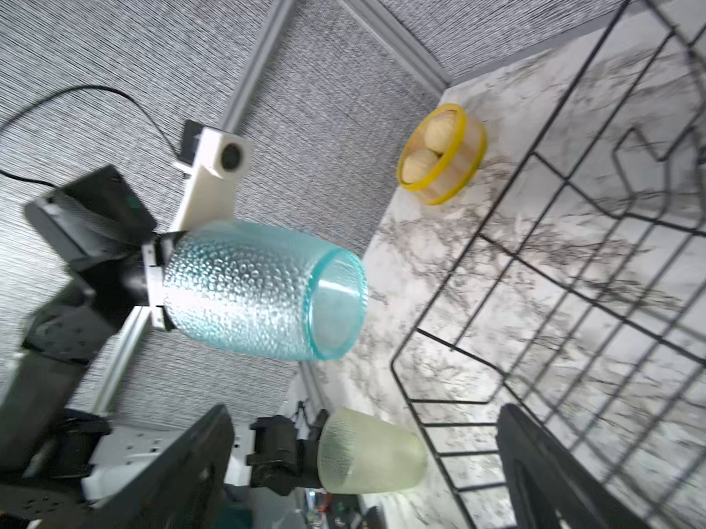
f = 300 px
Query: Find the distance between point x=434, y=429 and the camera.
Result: 383 millimeters.
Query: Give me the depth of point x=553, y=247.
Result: 331 millimeters.
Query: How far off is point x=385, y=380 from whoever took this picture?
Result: 492 millimeters.
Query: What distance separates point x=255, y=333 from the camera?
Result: 153 millimeters.
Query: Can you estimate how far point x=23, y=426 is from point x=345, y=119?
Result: 693 millimeters.
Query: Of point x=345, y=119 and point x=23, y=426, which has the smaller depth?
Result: Point x=23, y=426.
